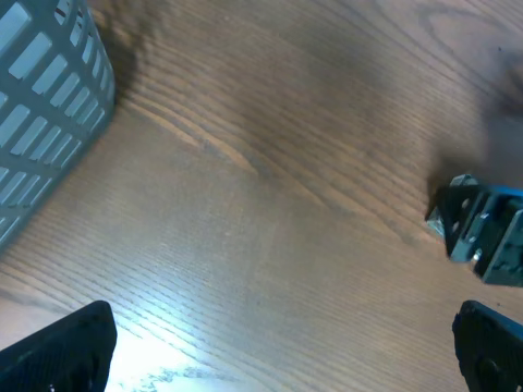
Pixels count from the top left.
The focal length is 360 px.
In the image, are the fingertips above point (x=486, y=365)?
yes

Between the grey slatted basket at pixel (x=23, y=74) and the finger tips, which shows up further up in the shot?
the grey slatted basket at pixel (x=23, y=74)

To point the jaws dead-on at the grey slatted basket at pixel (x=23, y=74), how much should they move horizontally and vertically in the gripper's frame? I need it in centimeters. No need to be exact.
left 13, up 5

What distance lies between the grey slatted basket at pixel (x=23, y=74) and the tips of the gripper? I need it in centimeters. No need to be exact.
18

